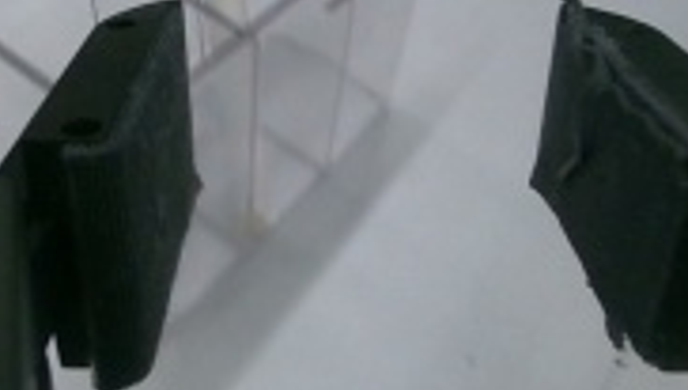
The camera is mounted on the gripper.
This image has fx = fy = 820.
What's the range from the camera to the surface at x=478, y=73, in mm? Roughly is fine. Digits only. 321
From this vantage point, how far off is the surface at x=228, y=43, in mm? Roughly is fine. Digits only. 180
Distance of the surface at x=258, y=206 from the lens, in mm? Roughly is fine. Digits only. 254
